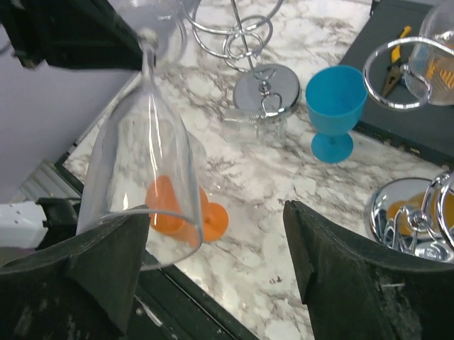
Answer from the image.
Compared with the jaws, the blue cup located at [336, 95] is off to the right.
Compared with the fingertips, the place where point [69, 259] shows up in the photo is lower.
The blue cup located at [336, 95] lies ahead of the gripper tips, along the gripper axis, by 29 cm.
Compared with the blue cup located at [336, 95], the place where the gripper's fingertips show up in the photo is lower.
